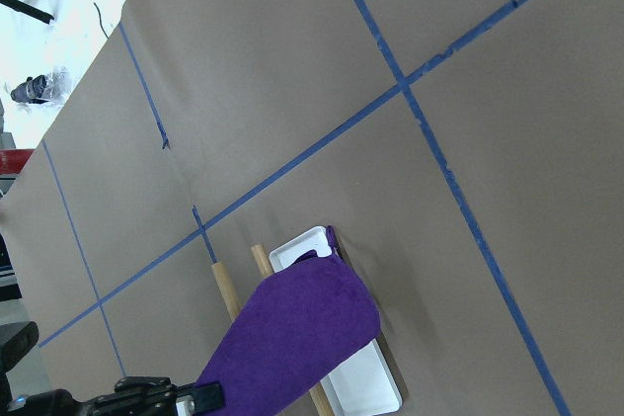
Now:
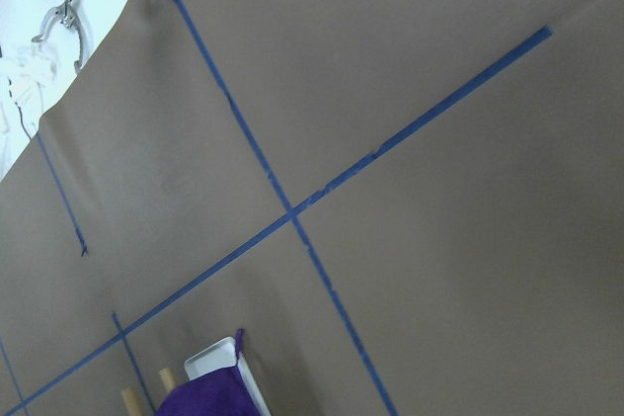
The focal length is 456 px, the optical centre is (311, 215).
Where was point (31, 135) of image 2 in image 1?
[109, 34]
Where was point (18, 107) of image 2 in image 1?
[96, 7]
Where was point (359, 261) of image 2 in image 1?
[484, 132]
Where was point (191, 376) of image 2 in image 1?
[276, 269]
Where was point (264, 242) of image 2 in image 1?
[367, 119]
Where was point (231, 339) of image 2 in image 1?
[323, 229]
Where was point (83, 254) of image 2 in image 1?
[164, 147]
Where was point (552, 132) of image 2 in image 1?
out of view
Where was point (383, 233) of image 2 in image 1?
[518, 97]
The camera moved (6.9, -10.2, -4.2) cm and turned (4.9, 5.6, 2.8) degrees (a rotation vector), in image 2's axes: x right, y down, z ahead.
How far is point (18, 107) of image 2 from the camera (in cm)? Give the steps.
In image 1: (96, 7)
Lens distortion: small
With the camera's turn undone = (96, 7) rotated by (-4.9, -5.6, -2.8) degrees = (38, 55)
Parallax in y = 55 - 107 = -52 px
Pixels from centre = 55 - 215 = -160 px
Depth = (focal length * move down - pixels from centre * move ahead) / parallax = (456 * (-10.2) - (-160) * (-4.2)) / (-52) = (-4651.2 - 672) / (-52) = -5323.2 / (-52) = 102.4 cm
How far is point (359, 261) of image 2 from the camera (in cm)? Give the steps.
In image 1: (484, 132)
Lens distortion: small
With the camera's turn undone = (484, 132) rotated by (-4.9, -5.6, -2.8) degrees = (430, 167)
Parallax in y = 167 - 261 = -94 px
Pixels from centre = 167 - 215 = -48 px
Depth = (focal length * move down - pixels from centre * move ahead) / parallax = (456 * (-10.2) - (-48) * (-4.2)) / (-94) = (-4651.2 - 201.6) / (-94) = -4852.8 / (-94) = 51.6 cm
